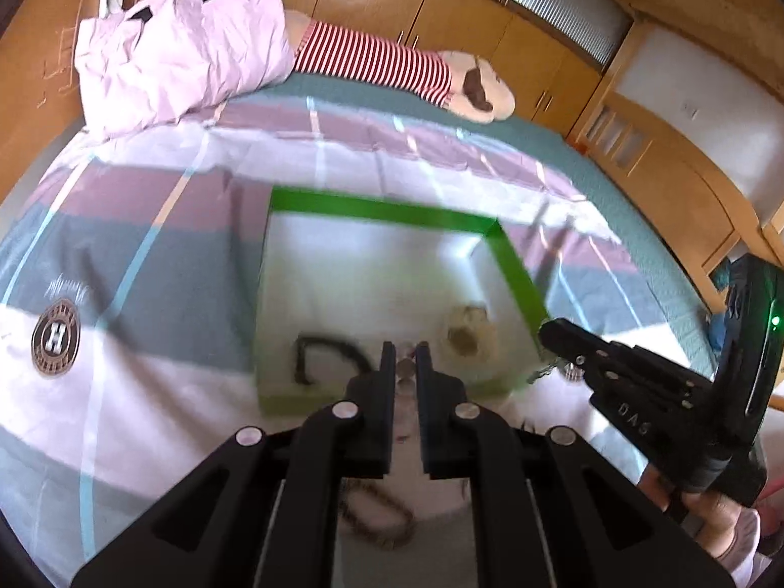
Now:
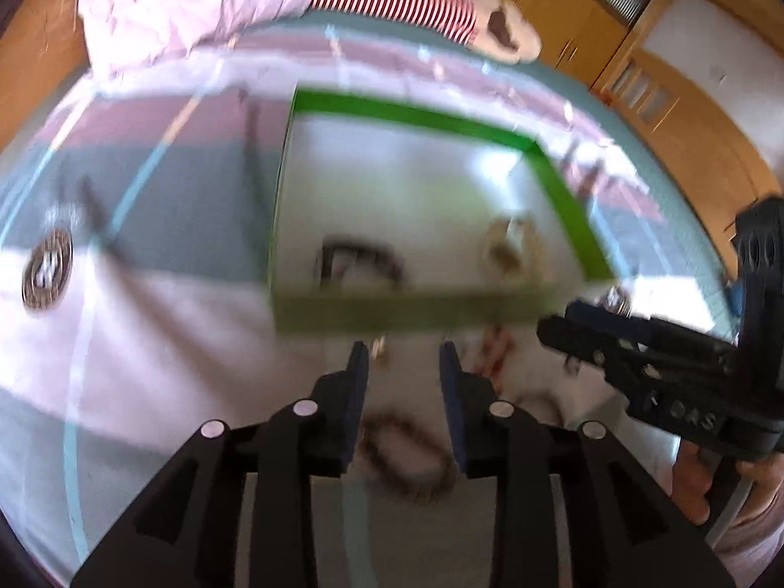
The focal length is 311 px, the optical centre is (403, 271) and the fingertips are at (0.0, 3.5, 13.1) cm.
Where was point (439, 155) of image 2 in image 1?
[405, 241]
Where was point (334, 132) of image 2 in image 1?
[309, 226]
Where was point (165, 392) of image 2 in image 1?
[171, 459]
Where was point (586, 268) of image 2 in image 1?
[540, 343]
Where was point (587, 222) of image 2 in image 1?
[549, 292]
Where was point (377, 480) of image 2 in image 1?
[348, 531]
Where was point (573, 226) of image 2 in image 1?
[528, 305]
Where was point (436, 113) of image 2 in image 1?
[402, 205]
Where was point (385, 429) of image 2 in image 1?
[354, 491]
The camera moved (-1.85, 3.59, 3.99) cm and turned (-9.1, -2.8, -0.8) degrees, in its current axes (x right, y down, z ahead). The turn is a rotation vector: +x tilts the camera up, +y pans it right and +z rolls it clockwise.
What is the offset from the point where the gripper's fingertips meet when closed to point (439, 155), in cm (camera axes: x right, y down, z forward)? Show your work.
Match in image 1: (405, 241)
Lens distortion: too large to triangulate
Depth by eye ~ 33.4 cm
Right of the camera ~ 4.1 cm
Down from the camera ~ -13.2 cm
Offset = (right, down, depth) - fingertips = (4.1, -13.2, 33.4) - (0.0, 3.5, 13.1) = (4.1, -16.7, 20.3) cm
If I closed now, would that point be between the fingertips? no
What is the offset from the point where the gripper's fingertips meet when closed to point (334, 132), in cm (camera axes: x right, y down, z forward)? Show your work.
Match in image 1: (309, 226)
Lens distortion: too large to triangulate
Depth by eye ~ 28.4 cm
Right of the camera ~ -6.8 cm
Down from the camera ~ -13.9 cm
Offset = (right, down, depth) - fingertips = (-6.8, -13.9, 28.4) - (0.0, 3.5, 13.1) = (-6.8, -17.4, 15.3) cm
If I closed now, would that point be between the fingertips? no
